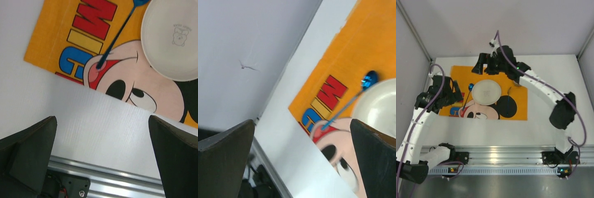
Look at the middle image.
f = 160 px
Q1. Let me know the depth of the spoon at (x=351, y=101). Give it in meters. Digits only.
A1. 0.406

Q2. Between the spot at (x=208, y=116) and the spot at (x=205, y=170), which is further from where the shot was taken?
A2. spot at (x=208, y=116)

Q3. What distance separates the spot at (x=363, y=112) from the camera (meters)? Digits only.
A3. 0.370

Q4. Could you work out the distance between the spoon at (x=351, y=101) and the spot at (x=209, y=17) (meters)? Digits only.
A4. 0.456

